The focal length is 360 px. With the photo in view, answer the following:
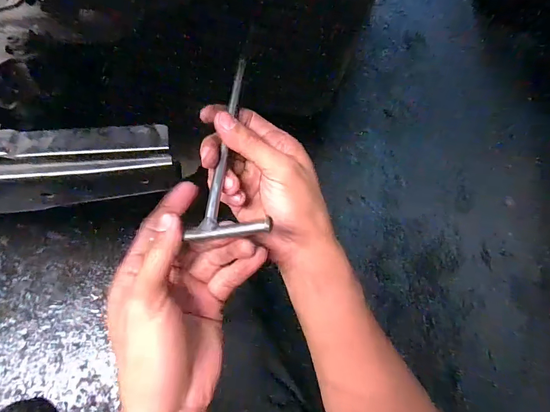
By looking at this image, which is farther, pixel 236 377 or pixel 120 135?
pixel 236 377

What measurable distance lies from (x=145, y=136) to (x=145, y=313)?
0.159m

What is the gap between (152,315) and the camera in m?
0.222

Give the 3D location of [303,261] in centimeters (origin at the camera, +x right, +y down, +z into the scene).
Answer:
(2.2, 4.5, 29.8)

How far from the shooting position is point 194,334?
259 millimetres

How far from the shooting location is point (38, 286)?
793mm

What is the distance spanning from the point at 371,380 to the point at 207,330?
0.161 metres

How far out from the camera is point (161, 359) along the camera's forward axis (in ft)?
0.739

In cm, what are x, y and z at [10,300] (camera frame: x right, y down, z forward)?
(-57.9, 20.6, 78.2)

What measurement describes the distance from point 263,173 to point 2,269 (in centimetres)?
81.8

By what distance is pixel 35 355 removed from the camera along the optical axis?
0.745m

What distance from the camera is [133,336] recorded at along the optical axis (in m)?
0.220

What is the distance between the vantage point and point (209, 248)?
0.902 ft

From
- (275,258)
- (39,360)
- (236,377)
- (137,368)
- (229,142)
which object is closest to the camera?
(137,368)

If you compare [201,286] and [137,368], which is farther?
[201,286]

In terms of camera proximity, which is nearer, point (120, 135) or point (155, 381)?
point (155, 381)

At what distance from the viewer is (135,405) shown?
0.729ft

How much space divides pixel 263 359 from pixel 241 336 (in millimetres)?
42

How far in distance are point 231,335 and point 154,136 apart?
31.2 cm

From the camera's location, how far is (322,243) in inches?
11.59

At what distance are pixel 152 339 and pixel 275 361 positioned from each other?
31.7cm

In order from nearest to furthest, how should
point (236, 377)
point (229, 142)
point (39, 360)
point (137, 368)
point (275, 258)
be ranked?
point (137, 368) → point (229, 142) → point (275, 258) → point (236, 377) → point (39, 360)

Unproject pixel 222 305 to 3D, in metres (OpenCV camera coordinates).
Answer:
(-0.041, 0.075, 0.280)
